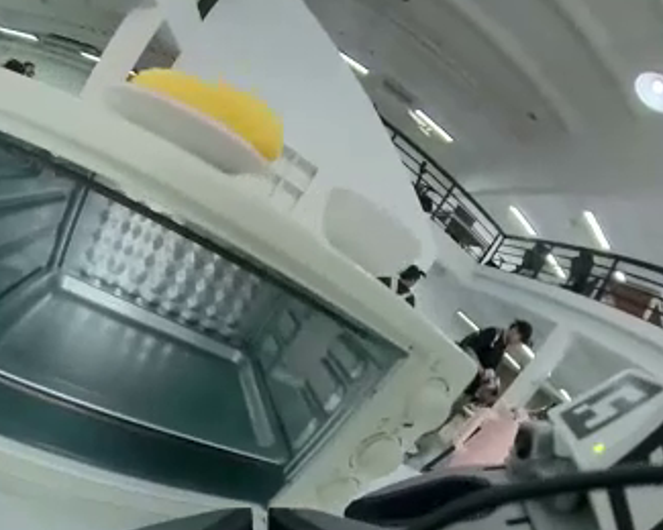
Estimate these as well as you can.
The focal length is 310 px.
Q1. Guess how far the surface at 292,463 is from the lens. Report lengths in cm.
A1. Roughly 24.4 cm from the viewpoint.

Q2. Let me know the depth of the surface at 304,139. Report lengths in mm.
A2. 3521 mm from the camera.

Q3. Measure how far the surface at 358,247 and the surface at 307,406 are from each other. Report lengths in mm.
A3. Somewhere around 158 mm.

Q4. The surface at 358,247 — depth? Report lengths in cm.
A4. It's roughly 26.5 cm from the lens.

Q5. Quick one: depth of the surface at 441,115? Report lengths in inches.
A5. Close to 218.1 in.

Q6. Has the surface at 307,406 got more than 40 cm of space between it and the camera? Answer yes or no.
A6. No.

